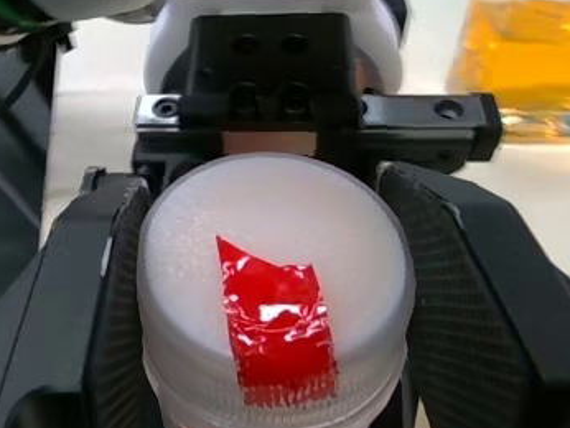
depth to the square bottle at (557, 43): 35.5 cm.
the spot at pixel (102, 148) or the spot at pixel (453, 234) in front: The spot at pixel (453, 234).
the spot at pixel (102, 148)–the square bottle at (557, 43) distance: 25.5 cm.
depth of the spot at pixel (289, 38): 13.3 cm.
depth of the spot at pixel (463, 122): 13.2 cm.
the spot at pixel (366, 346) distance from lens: 7.8 cm.
